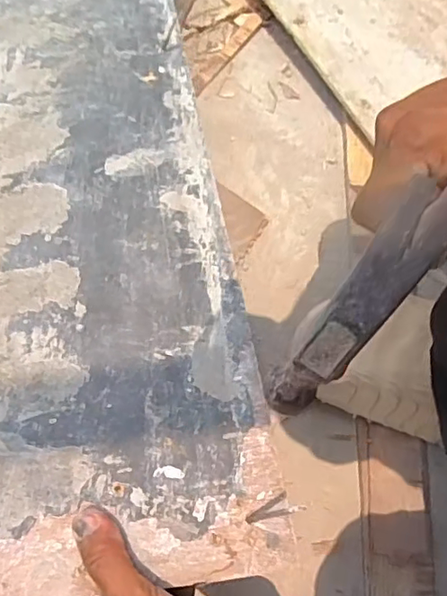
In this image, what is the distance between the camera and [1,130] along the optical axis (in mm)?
512

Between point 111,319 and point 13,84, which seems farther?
point 13,84

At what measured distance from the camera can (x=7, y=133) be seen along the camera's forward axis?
0.510 metres

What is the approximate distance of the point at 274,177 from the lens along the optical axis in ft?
2.225

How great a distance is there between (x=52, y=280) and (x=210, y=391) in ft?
0.481

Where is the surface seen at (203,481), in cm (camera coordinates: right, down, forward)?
(-1.3, 11.7, 34.8)

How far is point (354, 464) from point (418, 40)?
460 mm

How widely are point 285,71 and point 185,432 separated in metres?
0.506

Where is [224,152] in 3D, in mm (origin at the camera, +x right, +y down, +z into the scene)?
(-1, -156, 685)

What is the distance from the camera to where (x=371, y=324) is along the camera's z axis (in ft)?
0.824

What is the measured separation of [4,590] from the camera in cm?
30.9

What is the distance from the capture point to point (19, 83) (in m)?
0.550

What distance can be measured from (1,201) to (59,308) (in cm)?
11.6

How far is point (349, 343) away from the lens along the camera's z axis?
0.260 meters

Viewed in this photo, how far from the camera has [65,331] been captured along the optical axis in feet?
1.313

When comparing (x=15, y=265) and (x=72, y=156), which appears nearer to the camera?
(x=15, y=265)

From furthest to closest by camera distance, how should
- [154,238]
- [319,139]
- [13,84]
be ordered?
[319,139] → [13,84] → [154,238]

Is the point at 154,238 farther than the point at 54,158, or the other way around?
the point at 54,158

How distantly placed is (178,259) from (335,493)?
284mm

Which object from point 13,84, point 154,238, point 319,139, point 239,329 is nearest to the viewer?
point 239,329

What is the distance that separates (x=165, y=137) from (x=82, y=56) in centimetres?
13.8

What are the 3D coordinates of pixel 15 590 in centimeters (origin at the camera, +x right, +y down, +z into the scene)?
(-12.4, 17.4, 31.0)

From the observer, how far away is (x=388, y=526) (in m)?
0.534
